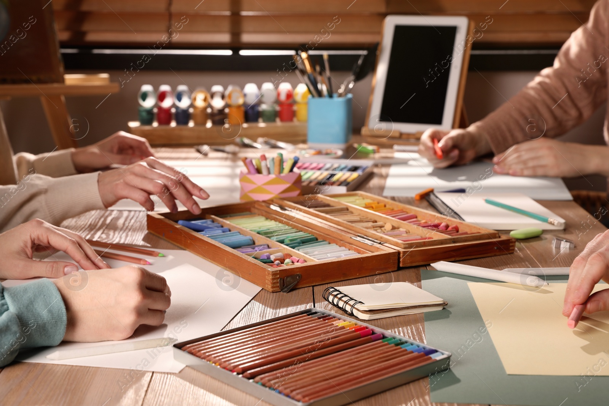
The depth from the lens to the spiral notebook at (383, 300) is 33.1 inches.
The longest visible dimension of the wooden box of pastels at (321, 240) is 17.1 inches.
